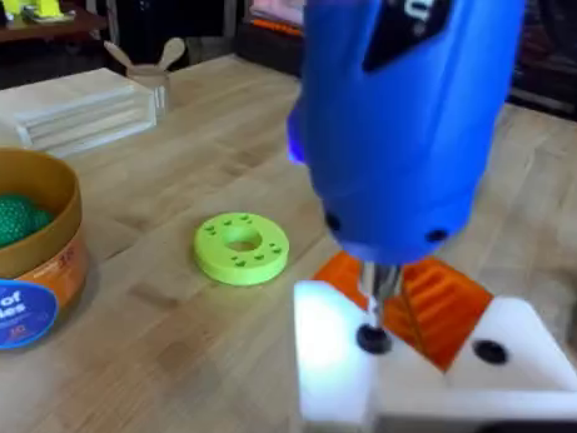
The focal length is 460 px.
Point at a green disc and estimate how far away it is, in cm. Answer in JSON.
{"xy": [239, 239], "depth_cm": 43.4}
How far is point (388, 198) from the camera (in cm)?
12.7
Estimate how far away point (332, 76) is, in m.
0.117
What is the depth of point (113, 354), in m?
0.332
